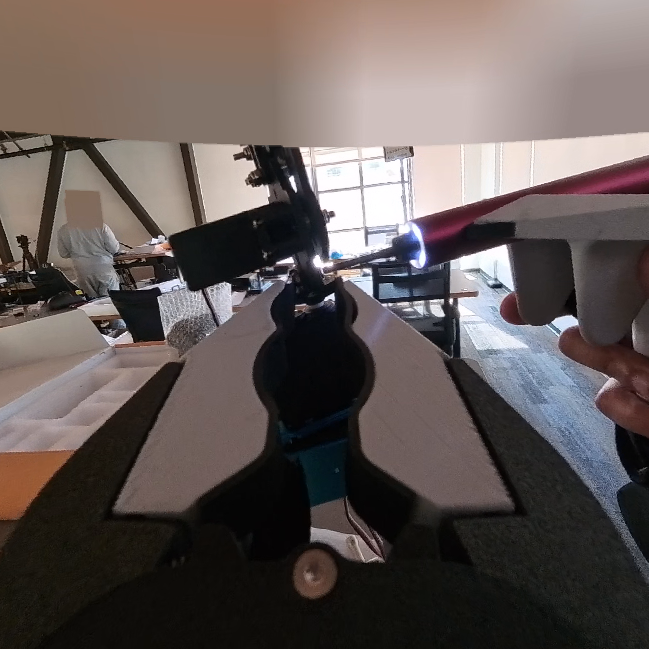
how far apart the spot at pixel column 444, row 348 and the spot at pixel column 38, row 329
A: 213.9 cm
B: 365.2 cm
A: 213.9 cm
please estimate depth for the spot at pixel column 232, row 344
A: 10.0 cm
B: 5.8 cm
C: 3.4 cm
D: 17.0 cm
A: 10.0 cm
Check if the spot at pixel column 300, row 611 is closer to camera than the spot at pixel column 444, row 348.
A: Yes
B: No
A: Yes
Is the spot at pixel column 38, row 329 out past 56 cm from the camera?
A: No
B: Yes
B: Yes
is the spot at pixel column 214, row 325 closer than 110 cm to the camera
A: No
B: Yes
B: Yes
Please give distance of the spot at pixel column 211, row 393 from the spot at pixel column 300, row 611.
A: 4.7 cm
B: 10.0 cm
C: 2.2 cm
A: 4.7 cm
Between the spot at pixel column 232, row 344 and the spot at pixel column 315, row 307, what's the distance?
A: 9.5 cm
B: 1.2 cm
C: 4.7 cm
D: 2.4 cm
C: 4.7 cm
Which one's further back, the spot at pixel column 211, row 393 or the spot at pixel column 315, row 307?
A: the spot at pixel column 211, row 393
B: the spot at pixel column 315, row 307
B: the spot at pixel column 315, row 307
